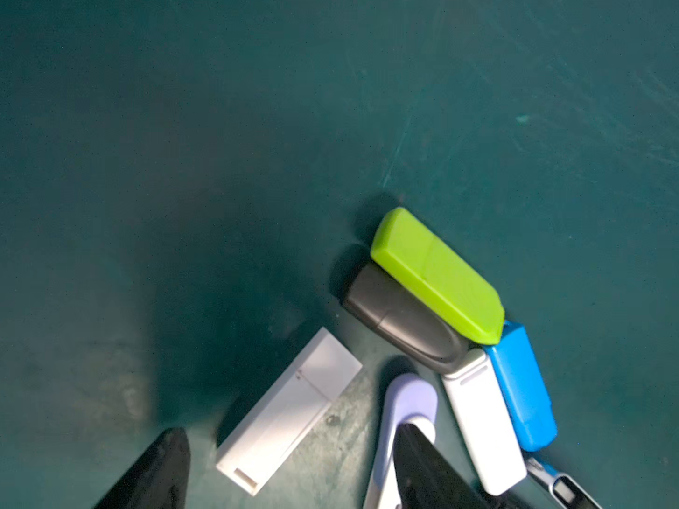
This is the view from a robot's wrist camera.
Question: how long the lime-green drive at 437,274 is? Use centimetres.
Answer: 5.7 cm

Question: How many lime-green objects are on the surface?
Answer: There is one lime-green object.

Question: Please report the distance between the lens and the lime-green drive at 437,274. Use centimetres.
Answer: 10.2 cm

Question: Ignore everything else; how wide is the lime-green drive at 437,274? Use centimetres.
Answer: 2.0 cm

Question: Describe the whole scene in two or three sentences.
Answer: Several small, stick-shaped objects lie on a scuffed dark teal surface, in white, lime green, dark grey, blue and lavender. Most are bunched together towards the lower right, while a white one lies apart to their left. Two dark gripper fingers reach in from the bottom edge.

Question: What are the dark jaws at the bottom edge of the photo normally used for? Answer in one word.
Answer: Gripping

